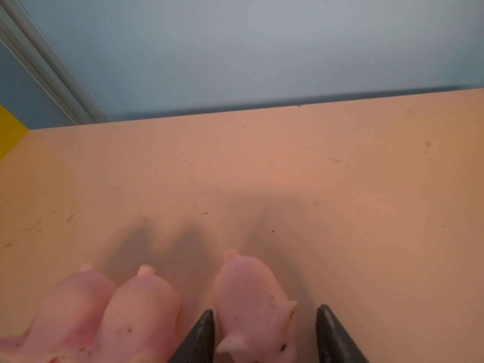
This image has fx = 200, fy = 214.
The distance from the fingertips to the small pink soft-plastic pig at <65, 324> is 8.4 cm.
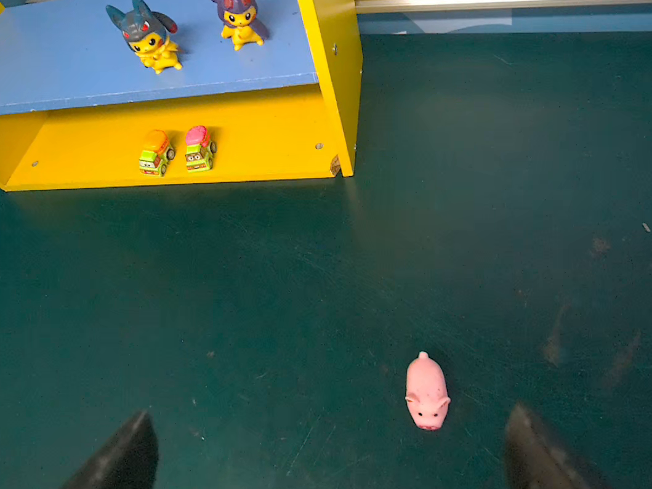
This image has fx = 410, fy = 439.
The distance from the fingertips to the small pink soft-plastic pig at <429, 400> is 25.7 cm.
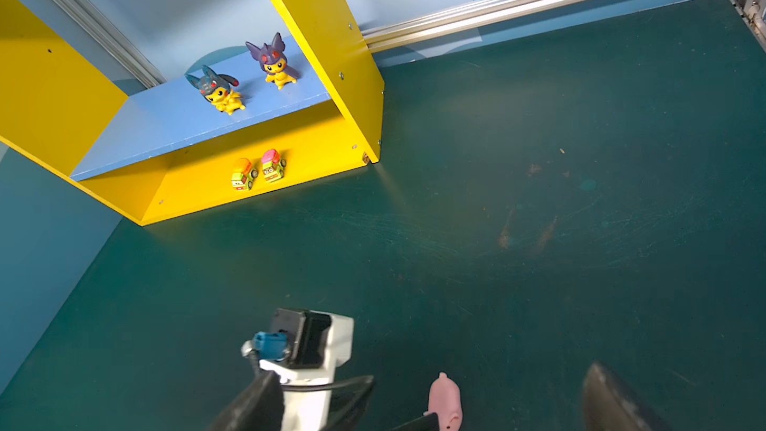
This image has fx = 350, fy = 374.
The distance from the fingertips to the small pink soft-plastic pig at <443, 397> is 28.2 cm.
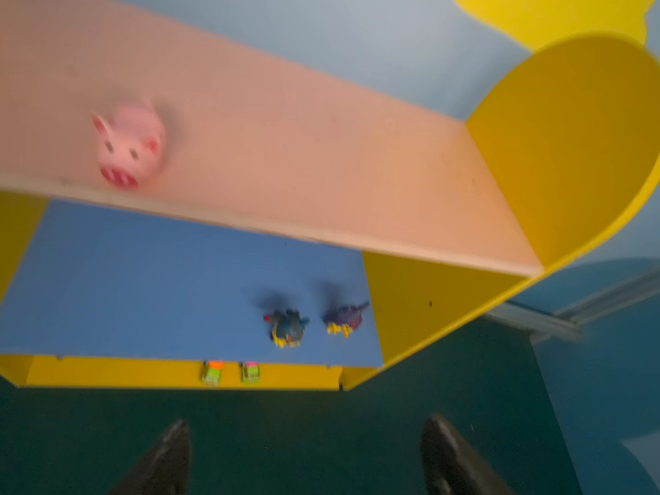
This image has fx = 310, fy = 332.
The distance from the fingertips to the small pink soft-plastic pig is 14.9 cm.
